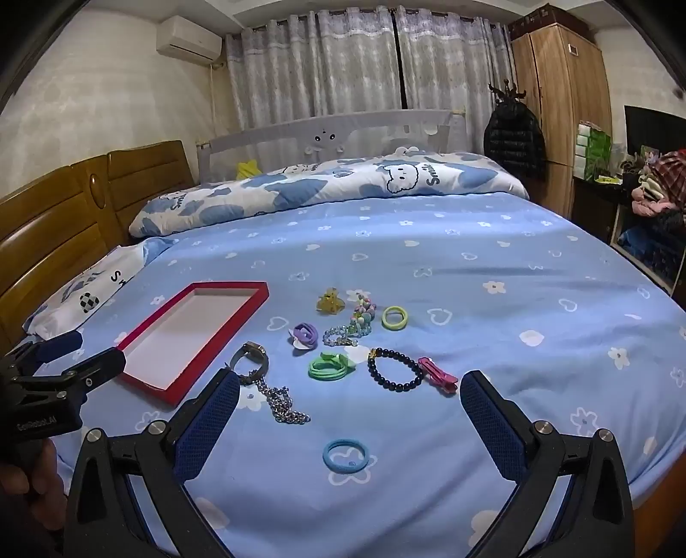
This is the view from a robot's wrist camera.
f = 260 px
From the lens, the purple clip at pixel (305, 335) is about 36.2 centimeters away.
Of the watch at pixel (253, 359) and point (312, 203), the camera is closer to the watch at pixel (253, 359).
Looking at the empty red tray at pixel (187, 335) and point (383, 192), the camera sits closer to the empty red tray at pixel (187, 335).
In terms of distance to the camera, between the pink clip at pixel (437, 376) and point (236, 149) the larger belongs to point (236, 149).
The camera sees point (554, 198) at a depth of 156.3 centimeters.
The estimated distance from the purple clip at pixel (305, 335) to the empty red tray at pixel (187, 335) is 22.4 centimeters.
